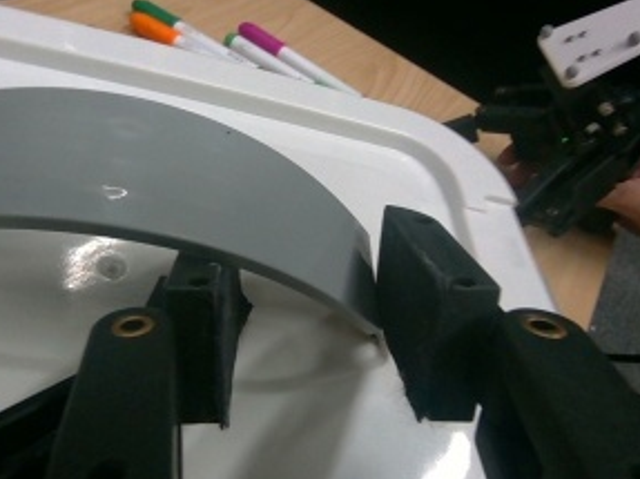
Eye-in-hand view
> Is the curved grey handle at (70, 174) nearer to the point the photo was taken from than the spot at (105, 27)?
Yep
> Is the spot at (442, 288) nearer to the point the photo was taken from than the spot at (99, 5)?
Yep
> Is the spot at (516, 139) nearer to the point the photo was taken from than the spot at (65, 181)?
Nope
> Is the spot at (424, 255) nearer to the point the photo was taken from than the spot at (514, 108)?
Yep
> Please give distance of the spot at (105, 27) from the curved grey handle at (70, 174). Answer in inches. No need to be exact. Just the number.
15
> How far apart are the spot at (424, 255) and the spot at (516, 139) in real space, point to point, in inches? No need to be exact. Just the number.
12
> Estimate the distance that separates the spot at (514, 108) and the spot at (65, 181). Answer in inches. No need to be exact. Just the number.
14
